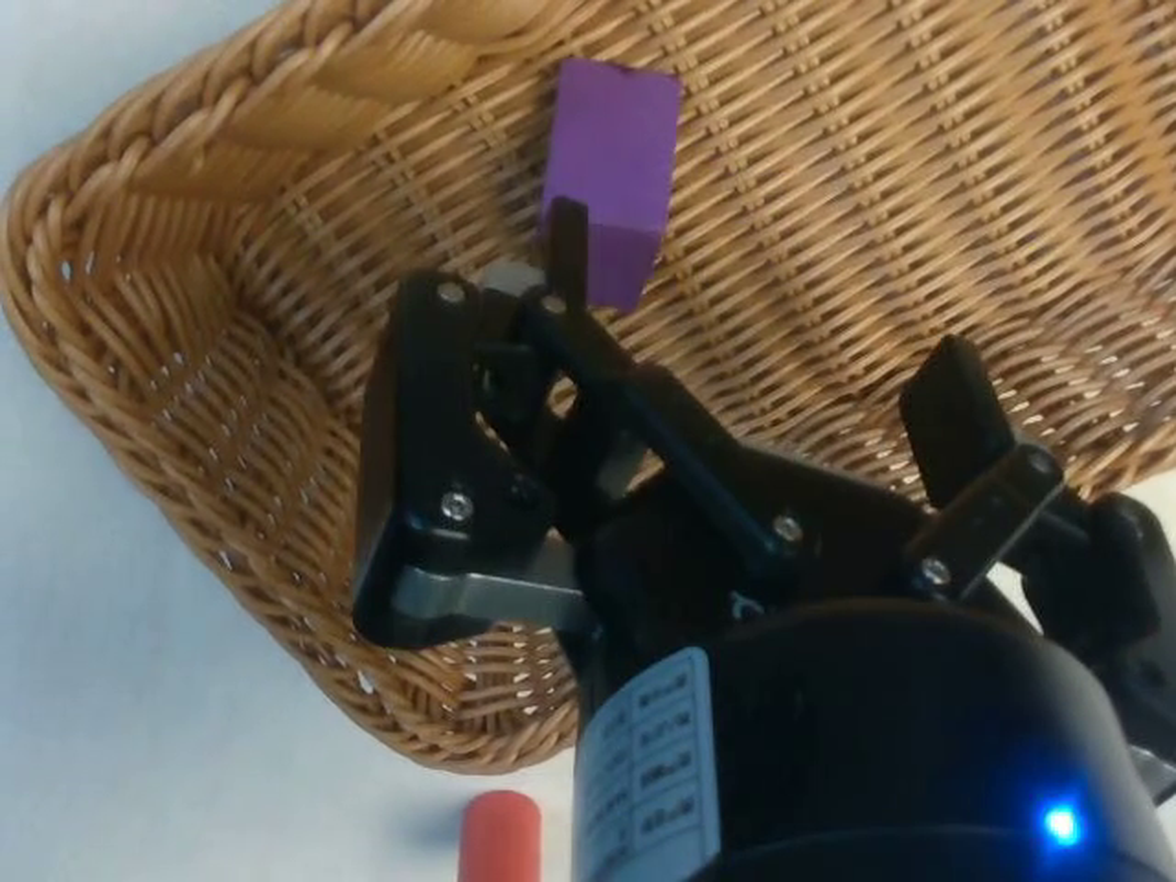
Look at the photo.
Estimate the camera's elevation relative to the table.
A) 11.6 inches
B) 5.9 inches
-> A
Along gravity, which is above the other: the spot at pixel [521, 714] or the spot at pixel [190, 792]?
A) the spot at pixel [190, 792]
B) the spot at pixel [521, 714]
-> B
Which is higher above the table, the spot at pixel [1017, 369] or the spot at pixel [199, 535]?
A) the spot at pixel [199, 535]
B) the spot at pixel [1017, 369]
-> A
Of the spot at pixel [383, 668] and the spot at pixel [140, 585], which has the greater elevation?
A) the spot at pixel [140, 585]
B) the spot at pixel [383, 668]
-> B
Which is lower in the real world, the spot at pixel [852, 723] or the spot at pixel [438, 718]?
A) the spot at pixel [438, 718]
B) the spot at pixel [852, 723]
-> A
